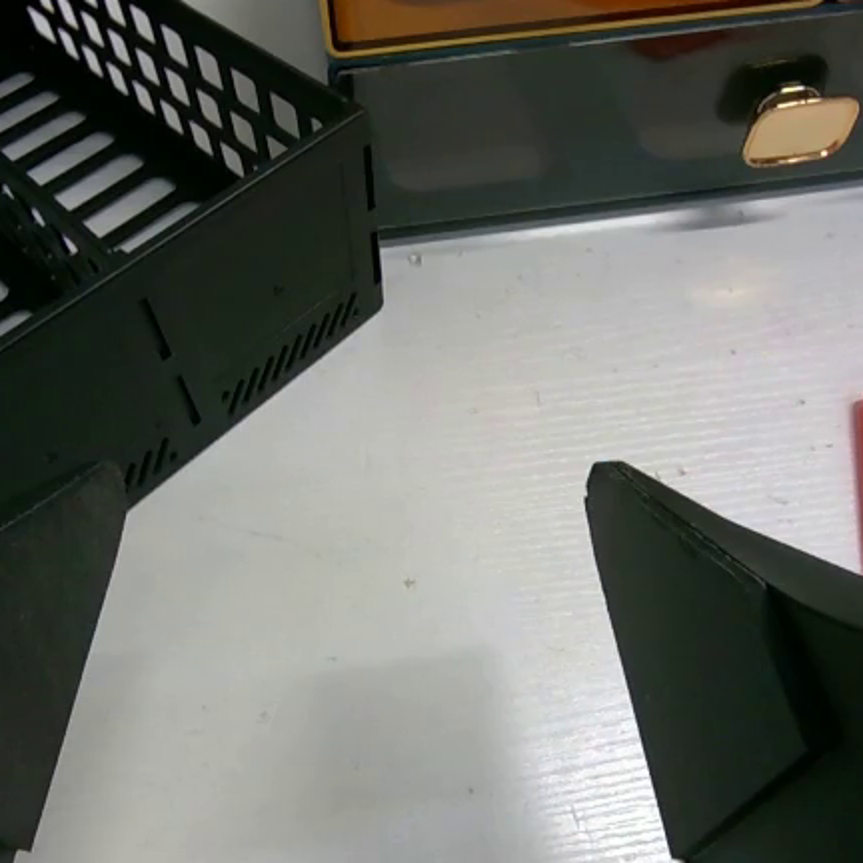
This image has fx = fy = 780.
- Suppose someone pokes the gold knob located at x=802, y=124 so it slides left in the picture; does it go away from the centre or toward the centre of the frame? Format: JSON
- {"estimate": "toward the centre"}
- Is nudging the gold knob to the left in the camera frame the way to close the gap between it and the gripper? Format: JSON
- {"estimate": "yes"}
